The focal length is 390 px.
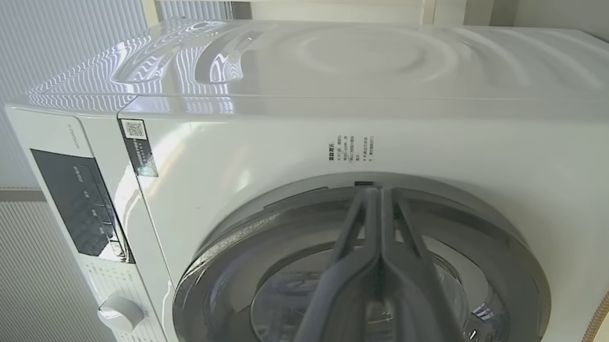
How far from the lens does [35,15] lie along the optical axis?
1.141 m

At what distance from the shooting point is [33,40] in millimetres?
1183

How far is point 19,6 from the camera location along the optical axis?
113.4 centimetres

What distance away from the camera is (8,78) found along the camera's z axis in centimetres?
127.1

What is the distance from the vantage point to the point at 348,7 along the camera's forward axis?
96.7 centimetres
